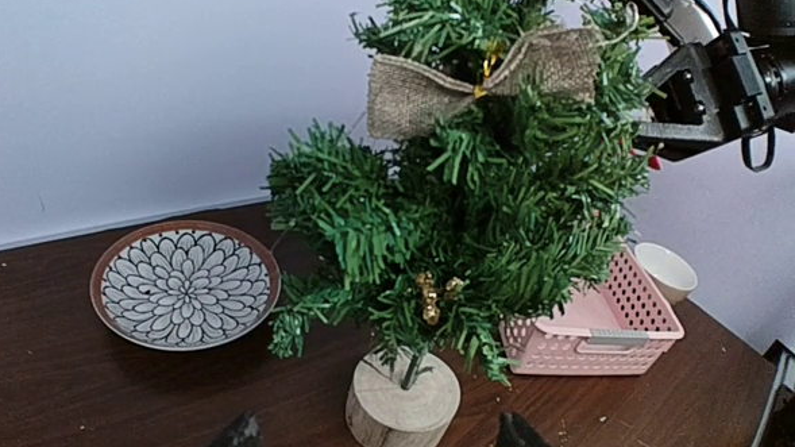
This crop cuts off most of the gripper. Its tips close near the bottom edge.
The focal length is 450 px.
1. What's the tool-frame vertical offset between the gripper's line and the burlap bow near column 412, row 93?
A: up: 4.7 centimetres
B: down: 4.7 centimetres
A
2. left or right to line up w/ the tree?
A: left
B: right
B
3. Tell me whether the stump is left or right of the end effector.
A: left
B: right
B
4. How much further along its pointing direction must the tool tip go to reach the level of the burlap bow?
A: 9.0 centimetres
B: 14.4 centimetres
B
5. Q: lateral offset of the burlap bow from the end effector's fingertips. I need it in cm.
right: 1.4 centimetres
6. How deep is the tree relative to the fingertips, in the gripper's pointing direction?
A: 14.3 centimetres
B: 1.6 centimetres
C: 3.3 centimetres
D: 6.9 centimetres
A
